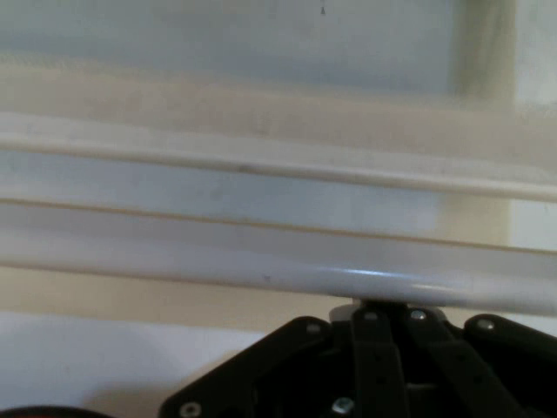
> ok so pixel (124, 17) and pixel (75, 391), which one is further away from the camera in this shot
Tell me briefly.
Of pixel (124, 17) and pixel (75, 391), the more remote from the camera is pixel (124, 17).
> Depth to pixel (338, 203), please. (Unit: centimeters) A rough figure will do. Tell me briefly.
Pixel (338, 203) sits 30 centimetres from the camera.
> What's the camera depth reading for pixel (513, 231) (centimeters)? A rough figure will do. Tell me briefly.
In this image, the depth of pixel (513, 231) is roughly 30 centimetres.
